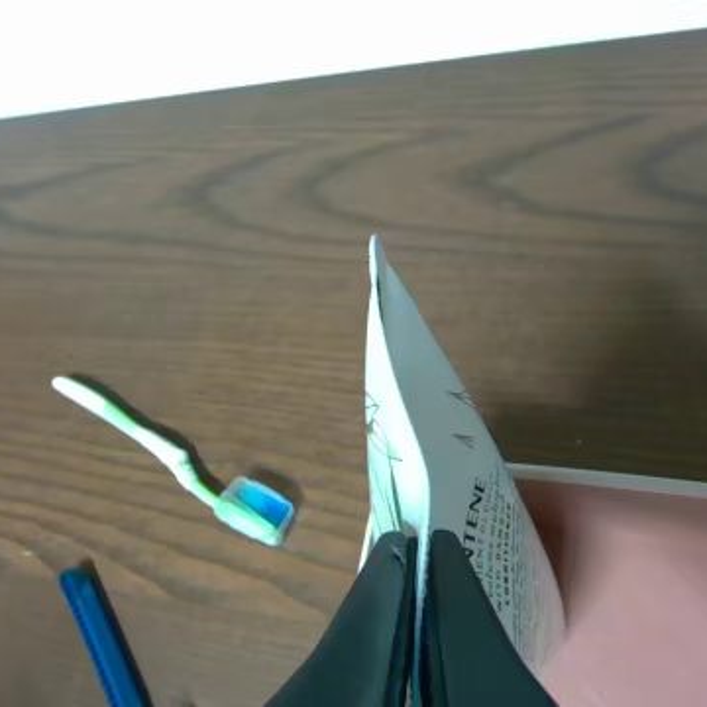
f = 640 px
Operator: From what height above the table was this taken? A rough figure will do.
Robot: It's 29 cm up.
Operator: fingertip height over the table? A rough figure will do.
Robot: The tips are 19 cm up.
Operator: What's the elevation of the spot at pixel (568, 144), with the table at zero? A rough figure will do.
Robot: It's 0 cm up.
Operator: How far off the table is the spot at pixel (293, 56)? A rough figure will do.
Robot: Its height is 2 cm.
